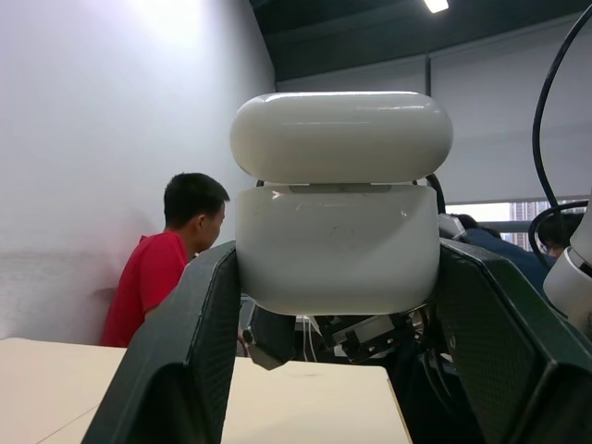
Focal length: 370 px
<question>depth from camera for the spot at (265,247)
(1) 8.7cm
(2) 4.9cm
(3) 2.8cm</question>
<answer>1</answer>
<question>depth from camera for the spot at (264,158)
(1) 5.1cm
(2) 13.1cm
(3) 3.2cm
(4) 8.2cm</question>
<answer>4</answer>
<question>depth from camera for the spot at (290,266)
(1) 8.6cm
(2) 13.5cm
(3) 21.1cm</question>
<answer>1</answer>
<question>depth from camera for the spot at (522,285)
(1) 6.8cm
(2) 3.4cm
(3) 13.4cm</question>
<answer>1</answer>
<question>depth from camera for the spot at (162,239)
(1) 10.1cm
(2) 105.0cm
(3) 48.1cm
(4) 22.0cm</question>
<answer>2</answer>
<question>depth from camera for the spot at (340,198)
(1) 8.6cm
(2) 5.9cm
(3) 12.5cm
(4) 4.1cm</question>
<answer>1</answer>
